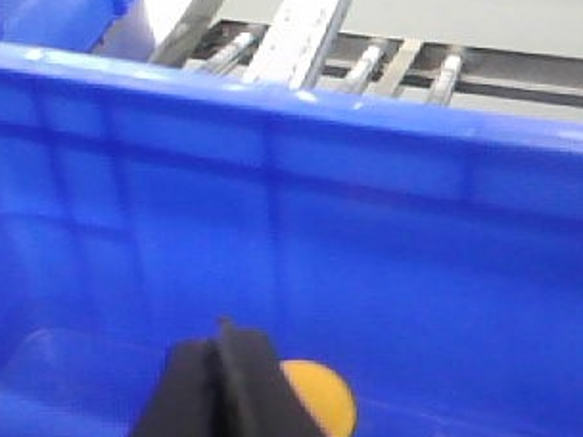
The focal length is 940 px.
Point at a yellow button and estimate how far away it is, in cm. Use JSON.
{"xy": [325, 391], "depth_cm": 31.8}
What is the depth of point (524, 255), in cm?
31.4
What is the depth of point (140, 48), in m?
0.61
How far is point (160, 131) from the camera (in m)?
0.34
